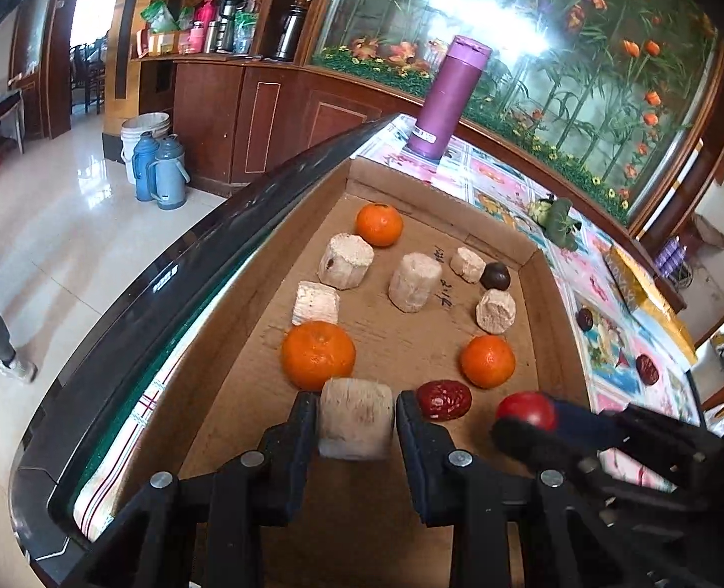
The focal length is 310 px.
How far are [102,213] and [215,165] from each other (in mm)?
669

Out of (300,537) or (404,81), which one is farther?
(404,81)

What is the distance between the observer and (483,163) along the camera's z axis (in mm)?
531

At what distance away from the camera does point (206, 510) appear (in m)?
0.057

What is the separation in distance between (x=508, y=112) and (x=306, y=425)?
147.0 centimetres

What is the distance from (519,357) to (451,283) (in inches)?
3.05

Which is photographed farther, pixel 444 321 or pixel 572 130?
pixel 572 130

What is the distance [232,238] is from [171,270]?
0.163ft

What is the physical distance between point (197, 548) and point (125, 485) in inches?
1.70

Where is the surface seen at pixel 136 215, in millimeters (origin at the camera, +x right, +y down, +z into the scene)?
(-1109, -416, 1196)

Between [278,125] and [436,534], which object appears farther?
[278,125]

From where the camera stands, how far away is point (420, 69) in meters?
1.045

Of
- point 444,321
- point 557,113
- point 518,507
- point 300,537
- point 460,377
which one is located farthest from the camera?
point 557,113

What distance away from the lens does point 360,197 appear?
281mm

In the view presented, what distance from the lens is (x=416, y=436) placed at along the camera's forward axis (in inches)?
3.37

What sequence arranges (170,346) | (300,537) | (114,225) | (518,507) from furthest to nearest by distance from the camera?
1. (114,225)
2. (170,346)
3. (300,537)
4. (518,507)

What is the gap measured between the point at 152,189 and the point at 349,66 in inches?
42.66

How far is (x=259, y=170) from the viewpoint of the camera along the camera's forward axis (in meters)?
1.422

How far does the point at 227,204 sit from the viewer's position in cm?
22.9

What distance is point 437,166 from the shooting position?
0.435m

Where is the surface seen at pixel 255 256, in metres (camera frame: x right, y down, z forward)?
(-0.050, -0.018, 0.139)

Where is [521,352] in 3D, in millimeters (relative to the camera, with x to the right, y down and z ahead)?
(121, 42, 208)

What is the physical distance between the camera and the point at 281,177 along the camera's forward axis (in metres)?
0.273
